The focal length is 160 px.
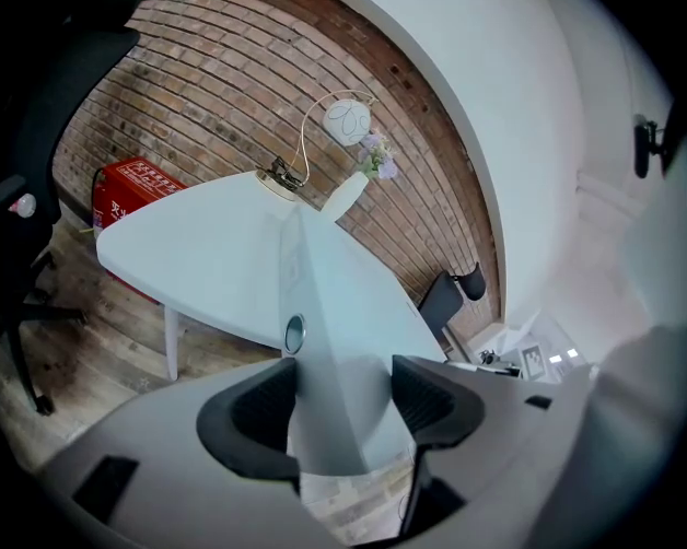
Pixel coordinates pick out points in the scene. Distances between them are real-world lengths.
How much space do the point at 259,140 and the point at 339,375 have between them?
0.710 metres

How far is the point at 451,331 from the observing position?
1.312 metres

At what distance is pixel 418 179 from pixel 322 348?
31.95 inches

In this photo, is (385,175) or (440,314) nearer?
(385,175)

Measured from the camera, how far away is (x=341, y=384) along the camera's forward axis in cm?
7.4

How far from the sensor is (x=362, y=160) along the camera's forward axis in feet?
1.515

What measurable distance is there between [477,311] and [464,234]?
1321 mm

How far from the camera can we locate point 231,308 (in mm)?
124

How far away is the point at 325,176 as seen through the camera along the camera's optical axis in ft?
1.910

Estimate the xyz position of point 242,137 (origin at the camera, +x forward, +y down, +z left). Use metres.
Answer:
(0.428, -0.486, 0.356)

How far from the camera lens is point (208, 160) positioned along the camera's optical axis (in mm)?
437

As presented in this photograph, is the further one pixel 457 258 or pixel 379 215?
pixel 457 258

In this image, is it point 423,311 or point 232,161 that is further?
point 423,311

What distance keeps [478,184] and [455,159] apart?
0.767 ft

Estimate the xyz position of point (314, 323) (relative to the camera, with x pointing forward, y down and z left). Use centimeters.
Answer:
(10.0, 3.1, 1.8)

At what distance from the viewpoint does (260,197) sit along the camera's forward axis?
13.21 inches

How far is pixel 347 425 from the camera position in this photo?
62mm
